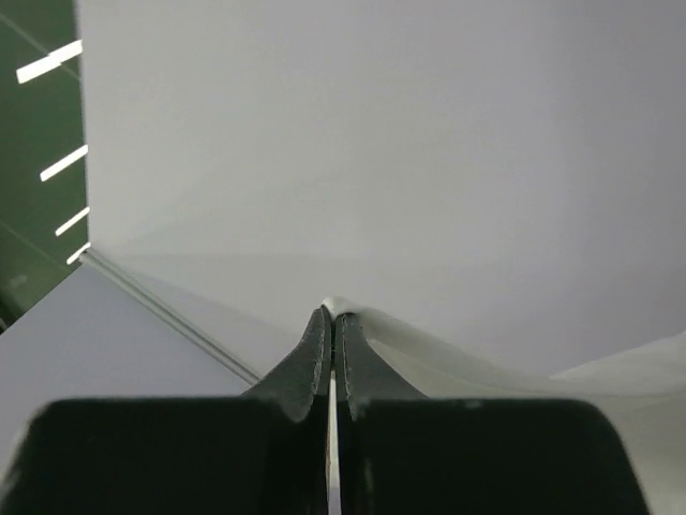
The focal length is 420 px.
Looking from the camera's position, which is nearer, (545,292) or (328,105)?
(328,105)

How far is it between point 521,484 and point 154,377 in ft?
3.480

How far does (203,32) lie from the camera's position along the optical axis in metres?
0.373

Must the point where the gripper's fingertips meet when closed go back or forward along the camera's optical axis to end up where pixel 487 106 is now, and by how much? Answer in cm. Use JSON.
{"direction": "forward", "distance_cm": 15.7}

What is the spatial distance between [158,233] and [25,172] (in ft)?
5.169

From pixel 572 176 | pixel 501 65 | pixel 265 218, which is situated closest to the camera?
pixel 501 65

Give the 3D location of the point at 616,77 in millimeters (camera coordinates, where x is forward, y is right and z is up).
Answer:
(255, 170, 111)

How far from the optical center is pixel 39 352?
0.877 metres

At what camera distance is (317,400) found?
7.3 cm

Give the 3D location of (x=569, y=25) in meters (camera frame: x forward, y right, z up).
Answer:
(0.247, 0.136, 0.139)

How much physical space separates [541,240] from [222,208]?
400 millimetres

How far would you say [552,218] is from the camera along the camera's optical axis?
0.349 meters

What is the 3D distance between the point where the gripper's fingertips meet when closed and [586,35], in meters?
0.235

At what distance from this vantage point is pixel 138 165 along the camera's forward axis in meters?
0.592

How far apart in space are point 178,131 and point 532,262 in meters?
0.417

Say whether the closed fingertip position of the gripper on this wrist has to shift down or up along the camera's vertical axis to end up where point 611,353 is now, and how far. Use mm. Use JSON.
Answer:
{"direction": "down", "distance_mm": 79}

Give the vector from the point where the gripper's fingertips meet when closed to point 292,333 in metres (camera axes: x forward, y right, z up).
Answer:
(0.627, -0.089, -0.117)

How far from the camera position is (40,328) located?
2.924ft

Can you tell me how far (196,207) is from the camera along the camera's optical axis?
23.73 inches

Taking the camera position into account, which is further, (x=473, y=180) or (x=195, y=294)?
(x=195, y=294)

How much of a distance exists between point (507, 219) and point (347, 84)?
18.1 cm

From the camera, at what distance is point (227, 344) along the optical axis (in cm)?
100.4

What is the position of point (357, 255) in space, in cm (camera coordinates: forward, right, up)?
(51.1, 2.0, 0.3)

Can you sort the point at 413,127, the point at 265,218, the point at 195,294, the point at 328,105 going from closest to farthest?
the point at 413,127, the point at 328,105, the point at 265,218, the point at 195,294

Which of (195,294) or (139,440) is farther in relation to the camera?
(195,294)

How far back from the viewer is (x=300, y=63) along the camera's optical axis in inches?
13.83

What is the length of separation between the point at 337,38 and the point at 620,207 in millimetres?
252
